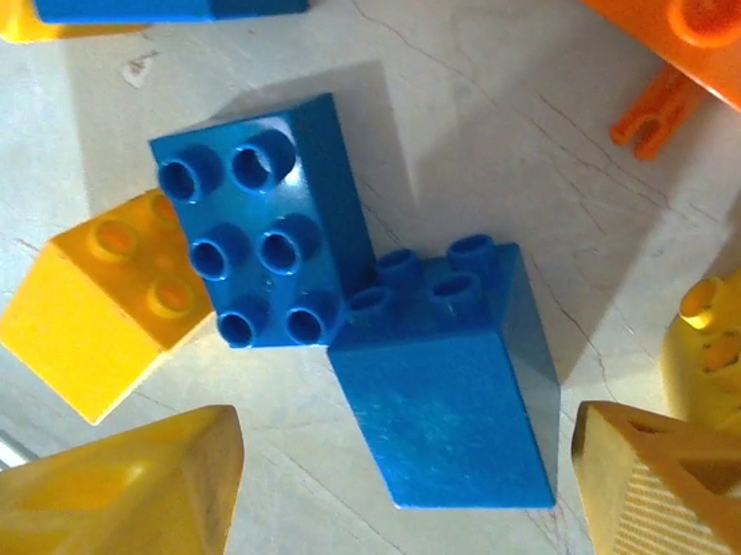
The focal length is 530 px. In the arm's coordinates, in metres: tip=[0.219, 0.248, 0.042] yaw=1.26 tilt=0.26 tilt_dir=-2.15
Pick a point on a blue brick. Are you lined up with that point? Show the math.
Blue brick: pixel (445, 406)
Spot straight below the gripper: (407, 432)
Gap right in the image ≈ 0.006 m
Gap up in the image ≈ 0.007 m
Image right, in the arm's axes = (cos(yaw), sin(yaw)) = (cos(1.26), sin(1.26)) = (0.306, 0.952)
Image up, in the arm's axes = (-sin(yaw), cos(yaw)) = (-0.952, 0.306)
Move = gap right · image right + gap up · image up = 0.006 · (0.306, 0.952) + 0.007 · (-0.952, 0.306) = (-0.005, 0.008) m
New position = tip + move = (0.219, 0.248) + (-0.005, 0.008) = (0.214, 0.256) m
Distance to move = √((-0.005)² + 0.008²) = 0.009 m
Lined up (within 0.02 m)? 0.009 < 0.02, so yes
